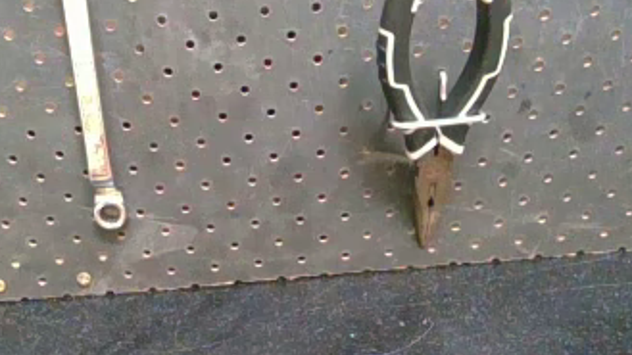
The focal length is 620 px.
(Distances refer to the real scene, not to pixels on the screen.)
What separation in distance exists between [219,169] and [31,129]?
0.104 meters

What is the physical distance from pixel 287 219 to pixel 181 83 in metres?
0.099

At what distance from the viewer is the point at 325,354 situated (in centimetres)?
32.1

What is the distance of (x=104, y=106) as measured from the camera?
322 millimetres

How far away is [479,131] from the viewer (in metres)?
0.359

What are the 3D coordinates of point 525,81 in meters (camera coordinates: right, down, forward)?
(0.110, -0.051, 0.351)

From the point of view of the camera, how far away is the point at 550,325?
1.117 ft

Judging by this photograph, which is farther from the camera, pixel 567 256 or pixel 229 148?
pixel 567 256

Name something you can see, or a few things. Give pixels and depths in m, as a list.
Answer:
- wrench [77, 39]: 0.303 m

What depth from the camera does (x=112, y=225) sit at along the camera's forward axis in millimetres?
345

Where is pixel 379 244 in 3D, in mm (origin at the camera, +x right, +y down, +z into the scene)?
(36, 40, 377)

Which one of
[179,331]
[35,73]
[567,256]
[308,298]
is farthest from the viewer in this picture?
[567,256]

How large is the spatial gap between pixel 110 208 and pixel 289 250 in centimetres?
10.7

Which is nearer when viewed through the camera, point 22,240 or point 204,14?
point 204,14

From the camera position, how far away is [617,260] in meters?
0.392

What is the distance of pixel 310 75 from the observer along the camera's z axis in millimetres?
333

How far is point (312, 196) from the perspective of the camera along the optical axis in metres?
0.359

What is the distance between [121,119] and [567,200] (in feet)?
0.848
